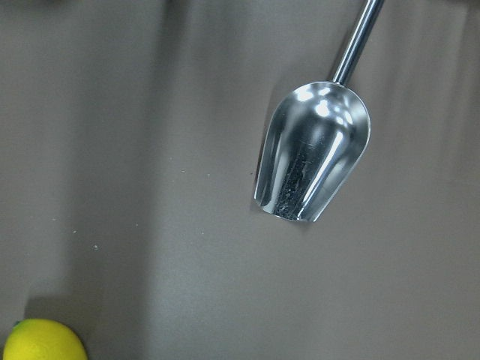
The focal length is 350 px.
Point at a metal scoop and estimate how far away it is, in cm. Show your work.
Position in the image: (315, 154)
Edges: (297, 88), (369, 136)
Span in pixels = sqrt((369 - 297)^2 + (136 - 88)^2) = 87 px
Real span: about 8.5 cm
Depth = focal length * real span / span in pixels = 350 * 8.5 / 87 = 34.2 cm
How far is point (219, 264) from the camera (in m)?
0.383
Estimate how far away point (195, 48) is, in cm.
35.5
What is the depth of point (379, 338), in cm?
40.8
